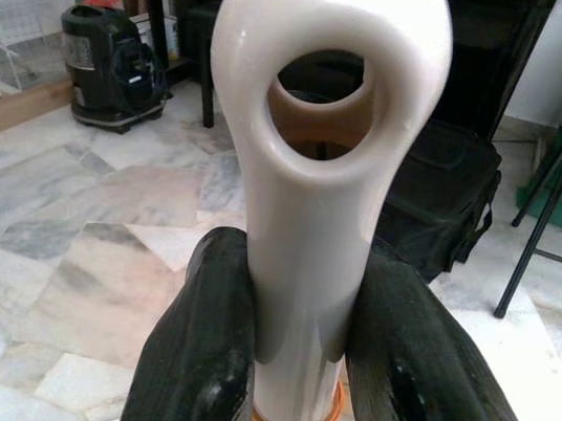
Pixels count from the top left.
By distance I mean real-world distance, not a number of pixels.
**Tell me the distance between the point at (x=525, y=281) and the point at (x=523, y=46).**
About 25.1 inches.

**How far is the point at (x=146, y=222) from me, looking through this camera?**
About 47.3 inches.

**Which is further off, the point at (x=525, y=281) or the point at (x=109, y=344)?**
The point at (x=525, y=281).

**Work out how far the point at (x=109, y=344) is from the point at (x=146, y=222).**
About 15.8 inches.

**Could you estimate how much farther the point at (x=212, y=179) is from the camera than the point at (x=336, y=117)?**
About 51.9 inches.

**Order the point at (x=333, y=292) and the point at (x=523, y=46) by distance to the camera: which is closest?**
The point at (x=333, y=292).

